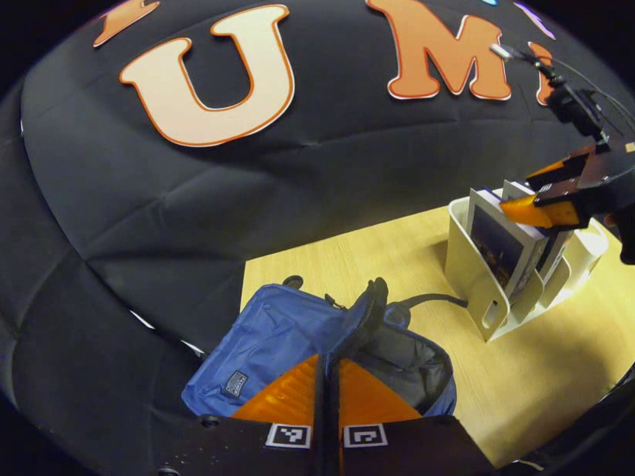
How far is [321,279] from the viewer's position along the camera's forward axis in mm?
625

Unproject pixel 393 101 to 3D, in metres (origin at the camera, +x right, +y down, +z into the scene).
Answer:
(0.149, -0.312, 0.408)

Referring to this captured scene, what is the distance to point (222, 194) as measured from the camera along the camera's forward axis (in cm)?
54.3

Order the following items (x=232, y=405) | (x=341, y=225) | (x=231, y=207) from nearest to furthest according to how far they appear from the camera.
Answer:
1. (x=232, y=405)
2. (x=231, y=207)
3. (x=341, y=225)

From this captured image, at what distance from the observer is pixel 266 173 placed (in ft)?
1.724

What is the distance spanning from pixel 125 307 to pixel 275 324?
0.490 meters

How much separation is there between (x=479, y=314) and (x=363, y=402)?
1.406 ft

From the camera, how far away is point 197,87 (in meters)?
0.338

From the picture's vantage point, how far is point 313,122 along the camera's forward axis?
435 millimetres

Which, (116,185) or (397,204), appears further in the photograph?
(397,204)

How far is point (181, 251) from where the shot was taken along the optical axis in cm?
60.3

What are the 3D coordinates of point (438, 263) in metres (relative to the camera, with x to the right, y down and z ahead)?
(0.299, 0.068, 0.556)

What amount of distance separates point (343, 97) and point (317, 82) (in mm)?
61

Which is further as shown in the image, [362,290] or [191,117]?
[362,290]

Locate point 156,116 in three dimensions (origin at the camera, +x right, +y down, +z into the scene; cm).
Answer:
(-31.4, -27.9, 35.6)

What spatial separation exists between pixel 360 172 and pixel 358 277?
0.937 ft

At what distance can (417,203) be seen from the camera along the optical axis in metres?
0.662

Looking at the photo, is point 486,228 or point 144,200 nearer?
point 486,228

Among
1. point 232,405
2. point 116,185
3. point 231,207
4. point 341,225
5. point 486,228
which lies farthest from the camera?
point 341,225

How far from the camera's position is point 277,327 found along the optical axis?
397 mm

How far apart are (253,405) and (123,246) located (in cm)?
62.0

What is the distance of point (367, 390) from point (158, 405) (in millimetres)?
682

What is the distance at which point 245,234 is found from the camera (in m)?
0.668
